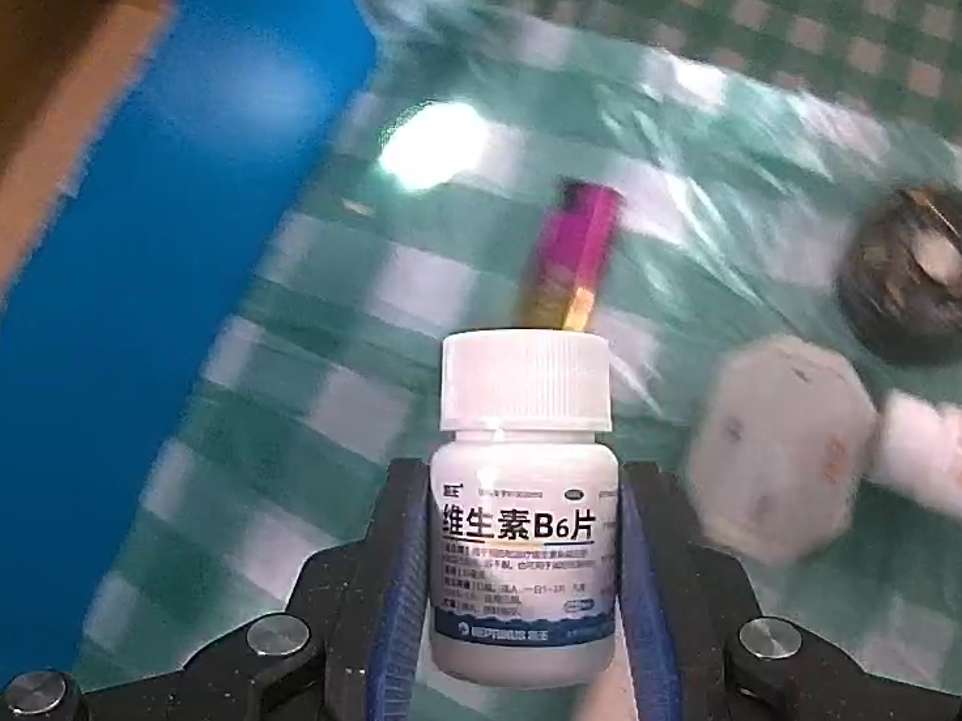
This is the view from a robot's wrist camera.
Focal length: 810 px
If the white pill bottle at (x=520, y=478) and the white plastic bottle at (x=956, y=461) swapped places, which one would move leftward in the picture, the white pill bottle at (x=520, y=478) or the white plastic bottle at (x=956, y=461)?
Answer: The white plastic bottle
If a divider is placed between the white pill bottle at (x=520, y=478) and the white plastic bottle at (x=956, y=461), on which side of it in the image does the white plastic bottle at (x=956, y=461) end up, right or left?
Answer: Right
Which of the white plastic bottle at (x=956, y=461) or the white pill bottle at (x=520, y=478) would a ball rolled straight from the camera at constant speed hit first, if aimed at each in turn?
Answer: The white pill bottle
